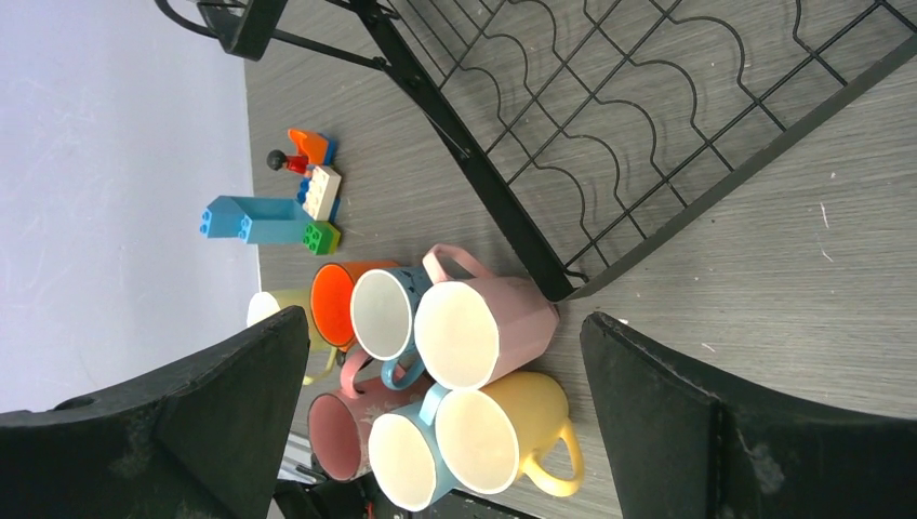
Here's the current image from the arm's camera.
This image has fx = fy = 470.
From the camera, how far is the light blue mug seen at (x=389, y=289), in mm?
426
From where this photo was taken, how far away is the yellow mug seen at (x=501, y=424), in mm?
345
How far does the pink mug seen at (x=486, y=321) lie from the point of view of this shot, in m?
0.336
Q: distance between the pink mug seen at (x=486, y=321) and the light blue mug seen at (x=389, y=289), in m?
0.123
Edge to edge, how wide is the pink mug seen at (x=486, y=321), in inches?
4.0
